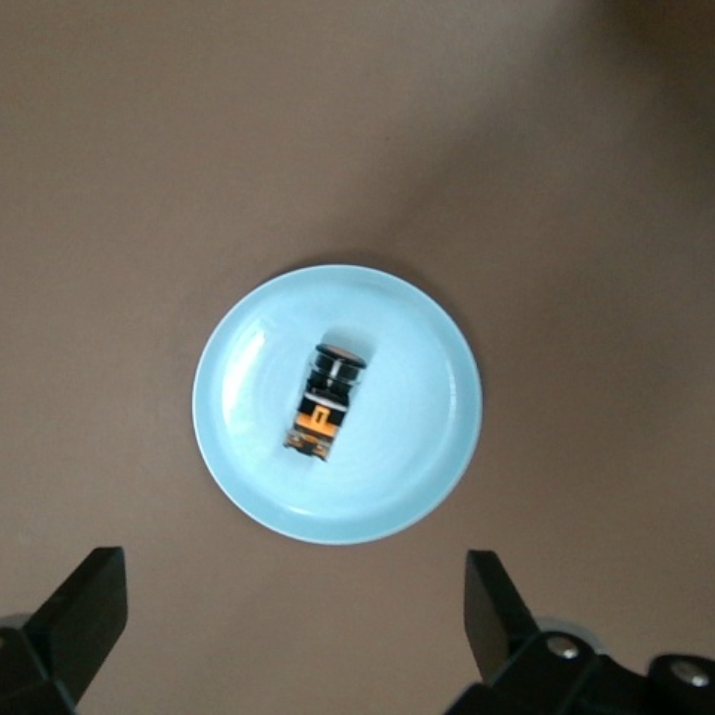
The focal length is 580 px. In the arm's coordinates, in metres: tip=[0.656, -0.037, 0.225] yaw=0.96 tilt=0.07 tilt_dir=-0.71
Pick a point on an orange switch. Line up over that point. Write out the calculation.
Orange switch: at (325, 398)
Going straight down, the gripper lands at: (317, 417)
Offset right in the picture ≈ 0.005 m
Offset up in the picture ≈ 0.012 m
Picture right, in the arm's axes = (cos(yaw), sin(yaw)) = (cos(0.96), sin(0.96)) = (0.574, 0.819)
Picture up, in the arm's axes = (-sin(yaw), cos(yaw)) = (-0.819, 0.574)
Move = offset right · picture right + offset up · picture up = 0.005 · (0.574, 0.819) + 0.012 · (-0.819, 0.574) = (-0.007, 0.011) m
New position = tip + move = (0.656, -0.037) + (-0.007, 0.011) = (0.649, -0.026) m
Length of the move = √((-0.007)² + 0.011²) = 0.013 m
Lined up before moving (within 0.02 m)? 0.013 < 0.02, so yes
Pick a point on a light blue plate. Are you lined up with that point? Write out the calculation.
Light blue plate: at (411, 462)
Going straight down, the gripper lands at: (317, 417)
Offset right in the picture ≈ 0.062 m
Offset up in the picture ≈ -0.041 m
Picture right, in the arm's axes = (cos(yaw), sin(yaw)) = (cos(0.96), sin(0.96)) = (0.574, 0.819)
Picture up, in the arm's axes = (-sin(yaw), cos(yaw)) = (-0.819, 0.574)
Move = offset right · picture right + offset up · picture up = 0.062 · (0.574, 0.819) + (-0.041) · (-0.819, 0.574) = (0.069, 0.027) m
New position = tip + move = (0.656, -0.037) + (0.069, 0.027) = (0.725, -0.010) m
Length of the move = √(0.069² + 0.027²) = 0.074 m
Lined up (within 0.02 m)? 0.074 ≥ 0.02, so no
